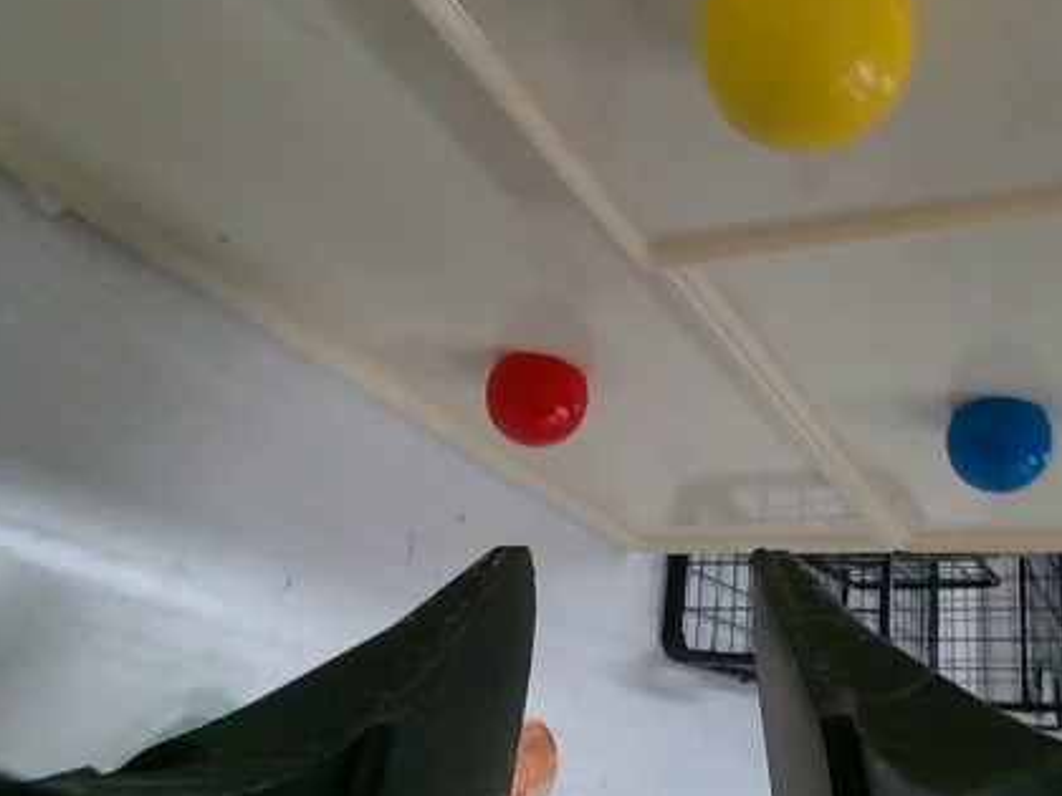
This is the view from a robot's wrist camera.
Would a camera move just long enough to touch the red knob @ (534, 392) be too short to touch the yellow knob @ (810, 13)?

no

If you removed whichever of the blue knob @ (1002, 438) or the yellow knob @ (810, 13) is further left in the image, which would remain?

the blue knob

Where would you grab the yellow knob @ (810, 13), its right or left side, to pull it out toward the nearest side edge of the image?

right

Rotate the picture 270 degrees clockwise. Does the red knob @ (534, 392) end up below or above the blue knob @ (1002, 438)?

below

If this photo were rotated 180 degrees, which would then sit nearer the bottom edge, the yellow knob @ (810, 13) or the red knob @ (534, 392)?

the yellow knob

